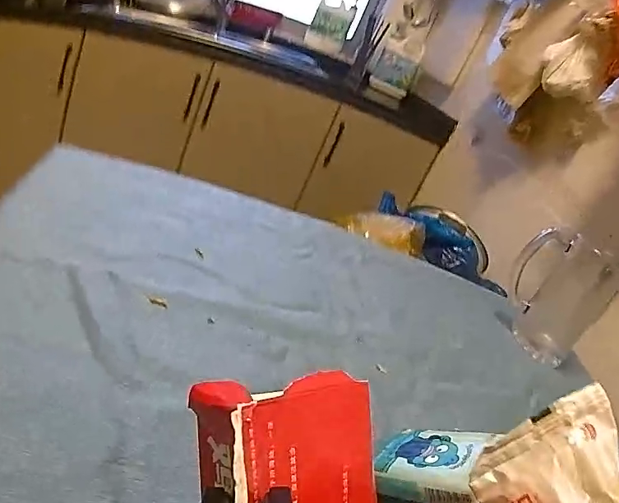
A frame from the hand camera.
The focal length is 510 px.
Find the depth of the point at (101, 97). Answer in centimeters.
About 129.9 centimeters

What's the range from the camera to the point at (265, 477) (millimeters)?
About 109 millimeters

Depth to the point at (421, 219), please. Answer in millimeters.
About 1018 millimeters

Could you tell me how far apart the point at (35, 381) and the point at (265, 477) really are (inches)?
About 7.0 inches

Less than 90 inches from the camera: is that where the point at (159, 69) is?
Yes

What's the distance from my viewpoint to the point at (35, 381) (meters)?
About 0.228 meters

